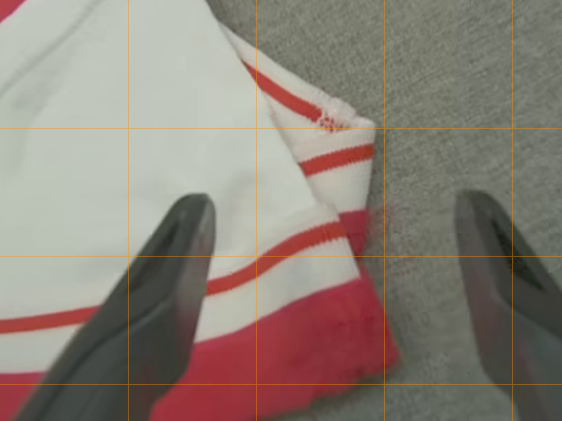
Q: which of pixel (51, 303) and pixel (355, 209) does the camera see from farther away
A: pixel (51, 303)
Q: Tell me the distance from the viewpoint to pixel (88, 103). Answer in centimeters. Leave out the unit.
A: 17.1
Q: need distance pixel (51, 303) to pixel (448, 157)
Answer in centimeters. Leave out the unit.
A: 10.4
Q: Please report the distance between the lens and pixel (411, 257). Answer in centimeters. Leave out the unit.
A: 13.2
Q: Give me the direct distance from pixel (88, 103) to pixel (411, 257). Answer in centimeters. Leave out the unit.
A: 10.0
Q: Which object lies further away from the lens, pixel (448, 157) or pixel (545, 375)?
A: pixel (448, 157)
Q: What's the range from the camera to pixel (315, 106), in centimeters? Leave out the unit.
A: 14.0
